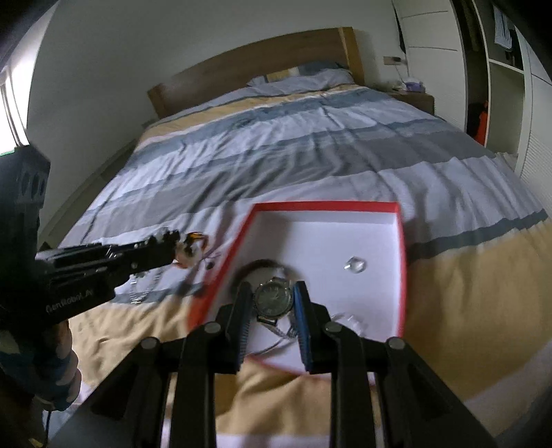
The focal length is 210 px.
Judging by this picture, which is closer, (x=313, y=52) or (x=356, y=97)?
(x=356, y=97)

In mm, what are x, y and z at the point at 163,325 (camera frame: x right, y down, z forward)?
(-142, 122, 230)

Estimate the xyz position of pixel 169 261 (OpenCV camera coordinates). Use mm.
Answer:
(-86, 24, 160)

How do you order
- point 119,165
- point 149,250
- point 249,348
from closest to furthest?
point 149,250
point 249,348
point 119,165

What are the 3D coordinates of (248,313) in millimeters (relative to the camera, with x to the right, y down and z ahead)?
(-11, 38, 93)

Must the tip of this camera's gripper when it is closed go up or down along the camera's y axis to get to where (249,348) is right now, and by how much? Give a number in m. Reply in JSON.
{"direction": "down", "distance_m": 0.090}

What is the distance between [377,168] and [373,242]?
0.589 ft

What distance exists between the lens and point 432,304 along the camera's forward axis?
164 mm

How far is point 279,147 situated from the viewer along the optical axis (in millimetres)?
537

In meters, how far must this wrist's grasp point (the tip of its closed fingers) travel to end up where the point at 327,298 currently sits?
0.12

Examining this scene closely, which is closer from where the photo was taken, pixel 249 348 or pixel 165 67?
pixel 249 348

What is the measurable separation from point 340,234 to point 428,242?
12.0 centimetres

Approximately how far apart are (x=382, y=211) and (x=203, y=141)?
84.2 cm

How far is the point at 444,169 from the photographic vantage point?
0.29m

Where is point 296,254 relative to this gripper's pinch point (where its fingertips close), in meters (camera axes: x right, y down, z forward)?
(0.030, -0.008, 0.146)

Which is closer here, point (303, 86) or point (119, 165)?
point (303, 86)

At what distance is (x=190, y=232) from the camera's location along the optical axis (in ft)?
1.21

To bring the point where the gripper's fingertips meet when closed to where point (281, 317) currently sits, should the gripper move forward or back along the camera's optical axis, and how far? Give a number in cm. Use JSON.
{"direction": "back", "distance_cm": 2.5}

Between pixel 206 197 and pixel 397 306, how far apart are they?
16.16 inches

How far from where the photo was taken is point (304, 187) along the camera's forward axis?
0.36 meters

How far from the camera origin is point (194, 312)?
240mm

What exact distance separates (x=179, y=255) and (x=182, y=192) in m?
0.39

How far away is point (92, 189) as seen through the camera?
1.29 meters

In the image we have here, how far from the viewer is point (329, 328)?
0.256 feet

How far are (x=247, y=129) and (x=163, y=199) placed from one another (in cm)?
46.0

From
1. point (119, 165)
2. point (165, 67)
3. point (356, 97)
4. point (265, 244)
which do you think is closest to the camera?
point (265, 244)

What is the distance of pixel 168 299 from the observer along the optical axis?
25.5 centimetres
